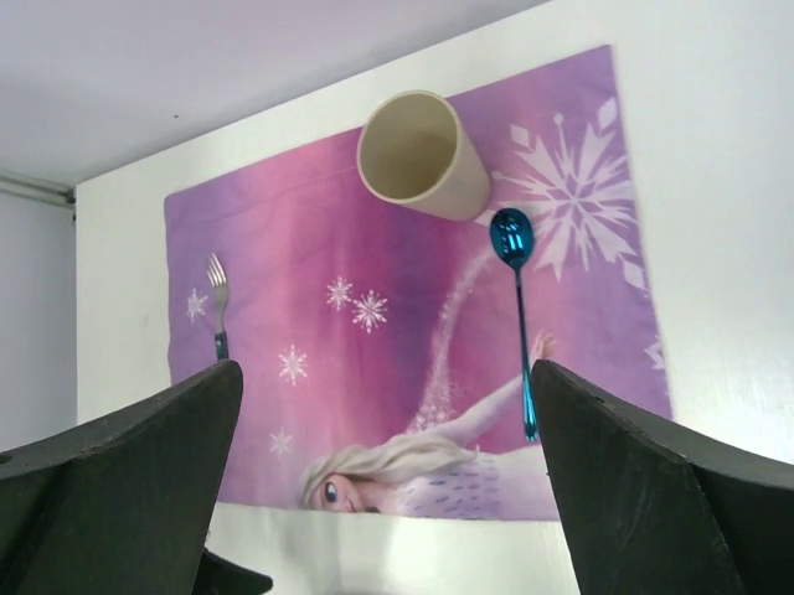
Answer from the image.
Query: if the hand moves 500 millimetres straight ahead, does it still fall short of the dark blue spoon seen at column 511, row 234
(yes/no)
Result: no
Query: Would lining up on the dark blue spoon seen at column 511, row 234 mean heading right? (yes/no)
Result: yes
